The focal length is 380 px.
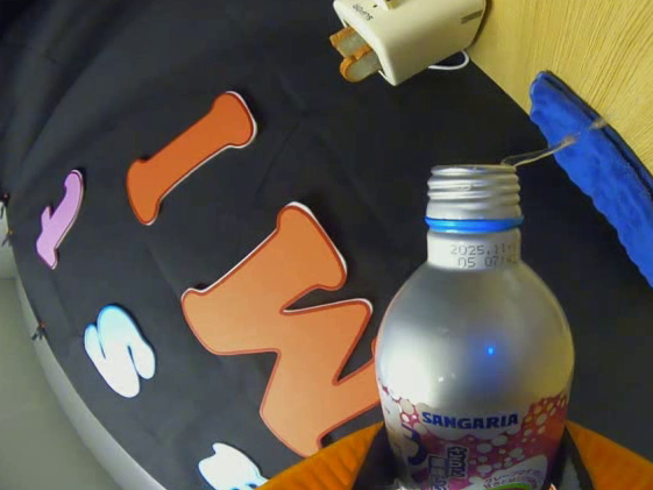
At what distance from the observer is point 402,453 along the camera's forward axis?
99 millimetres

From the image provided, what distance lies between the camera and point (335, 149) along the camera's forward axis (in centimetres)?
28.3

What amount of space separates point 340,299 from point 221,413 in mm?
184

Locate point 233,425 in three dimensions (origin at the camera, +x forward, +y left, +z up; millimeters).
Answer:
(306, 102, -180)

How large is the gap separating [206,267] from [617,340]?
1.072 feet

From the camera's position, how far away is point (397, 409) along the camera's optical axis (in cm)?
9.4

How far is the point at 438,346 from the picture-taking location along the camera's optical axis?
84 mm

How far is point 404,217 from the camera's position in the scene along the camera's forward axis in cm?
24.9

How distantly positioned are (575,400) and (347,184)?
0.796 ft

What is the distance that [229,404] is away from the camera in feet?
1.01

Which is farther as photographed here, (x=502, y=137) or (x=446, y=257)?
(x=502, y=137)

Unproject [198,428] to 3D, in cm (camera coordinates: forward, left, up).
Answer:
(32.9, 15.1, -20.0)

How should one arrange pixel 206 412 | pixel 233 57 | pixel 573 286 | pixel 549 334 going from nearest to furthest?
pixel 549 334
pixel 573 286
pixel 206 412
pixel 233 57

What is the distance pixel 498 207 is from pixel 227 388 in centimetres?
30.1

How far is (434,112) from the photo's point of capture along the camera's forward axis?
10.26 inches

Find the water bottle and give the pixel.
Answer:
(474, 364)

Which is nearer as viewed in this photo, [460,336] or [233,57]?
[460,336]

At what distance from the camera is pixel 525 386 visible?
0.245ft
